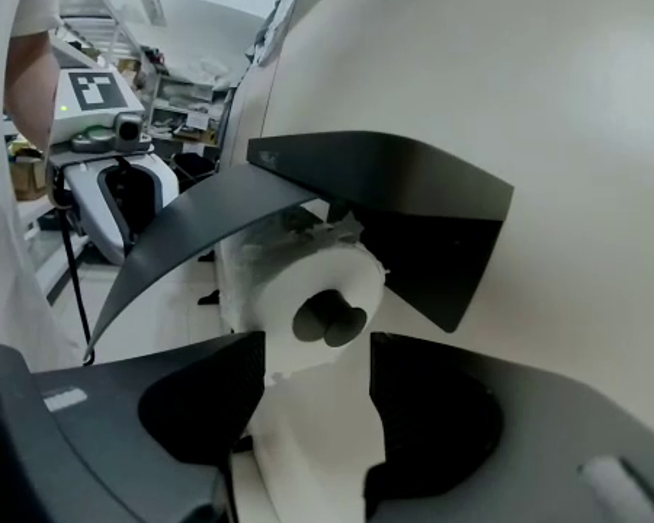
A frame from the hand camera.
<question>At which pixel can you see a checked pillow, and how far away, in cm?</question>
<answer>can't see any checked pillow</answer>
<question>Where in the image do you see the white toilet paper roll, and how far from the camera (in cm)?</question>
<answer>(x=310, y=284), 11cm</answer>
